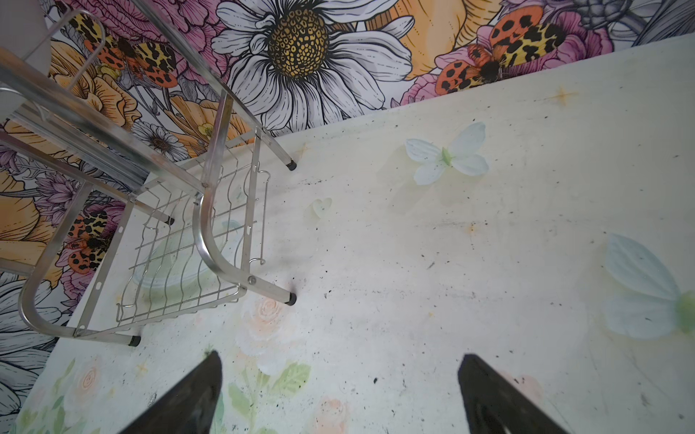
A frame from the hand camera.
sideways move to the dish rack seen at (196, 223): left by 13 cm
remaining end effector advance to the dish rack: 15 cm
